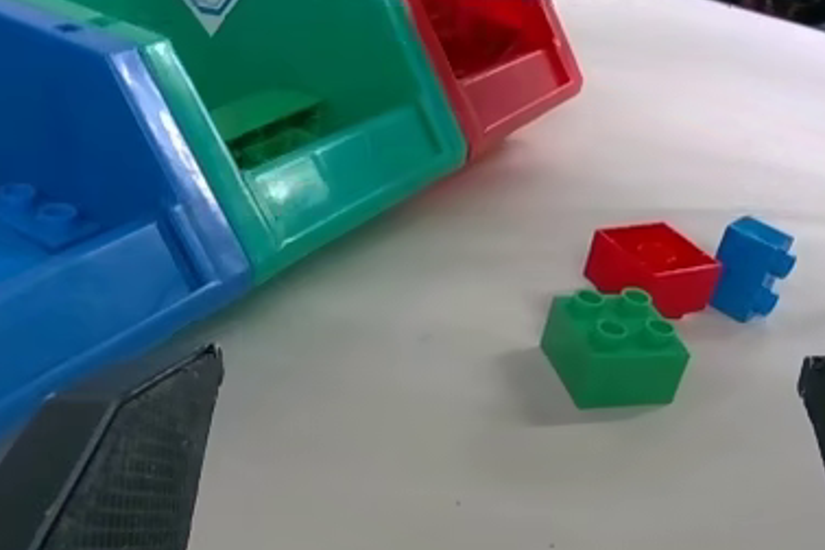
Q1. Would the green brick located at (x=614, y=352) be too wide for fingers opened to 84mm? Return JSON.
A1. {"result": false}

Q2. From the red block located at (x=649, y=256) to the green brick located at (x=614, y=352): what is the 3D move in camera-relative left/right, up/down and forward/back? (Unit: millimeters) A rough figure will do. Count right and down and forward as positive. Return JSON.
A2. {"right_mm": -23, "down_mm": 32, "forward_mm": -55}

